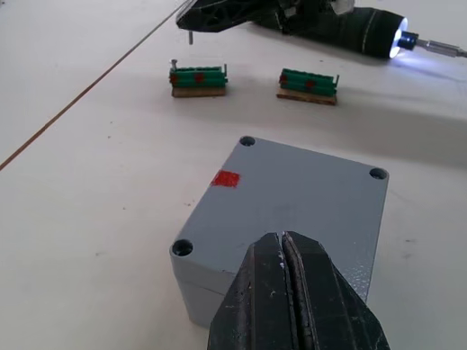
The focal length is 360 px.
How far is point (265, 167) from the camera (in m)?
0.16
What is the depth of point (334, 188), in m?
0.15
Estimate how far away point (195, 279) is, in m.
0.14
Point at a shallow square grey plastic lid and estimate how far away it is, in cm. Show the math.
Position in the image: (323, 197)
Endpoints: (195, 208), (376, 241)
Span in the image = sqrt((376 - 195)^2 + (241 - 208)^2) = 184 px
Real span: about 7.1 cm
Depth = focal length * real span / span in the image = 360 * 7.1 / 184 = 13.9 cm
